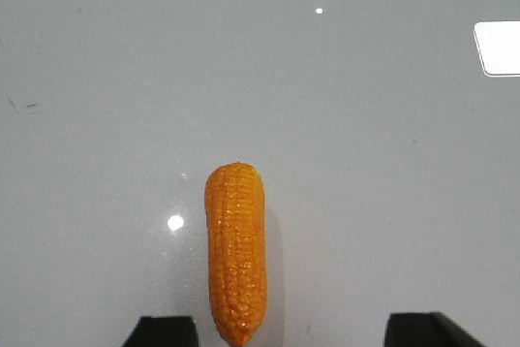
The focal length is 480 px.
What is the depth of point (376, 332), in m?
0.328
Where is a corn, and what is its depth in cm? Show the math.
Location: (234, 188)
Edges: (209, 256), (264, 255)
Size in pixels = √((264 − 209)² + (256 − 255)²) = 55 px
Real size ≈ 3.7 cm
Distance from the camera = focal length × real size ÷ size in pixels = 480 × 3.7 ÷ 55 = 32.3 cm
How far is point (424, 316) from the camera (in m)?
0.109
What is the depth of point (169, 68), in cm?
46.3
